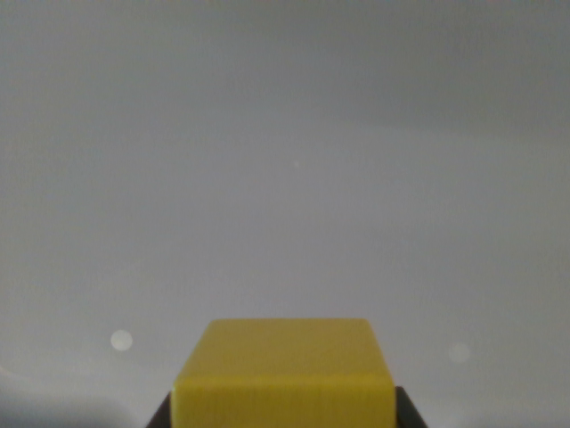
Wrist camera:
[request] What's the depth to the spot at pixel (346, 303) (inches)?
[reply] About 15.7 in
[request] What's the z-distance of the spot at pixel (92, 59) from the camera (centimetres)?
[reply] About 39.8 cm
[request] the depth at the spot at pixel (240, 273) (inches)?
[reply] About 15.8 in
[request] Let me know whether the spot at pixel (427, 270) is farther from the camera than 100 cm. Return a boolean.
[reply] False
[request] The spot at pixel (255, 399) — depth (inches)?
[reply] About 4.1 in
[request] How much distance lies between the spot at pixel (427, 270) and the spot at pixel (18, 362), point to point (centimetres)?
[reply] About 31.4 cm
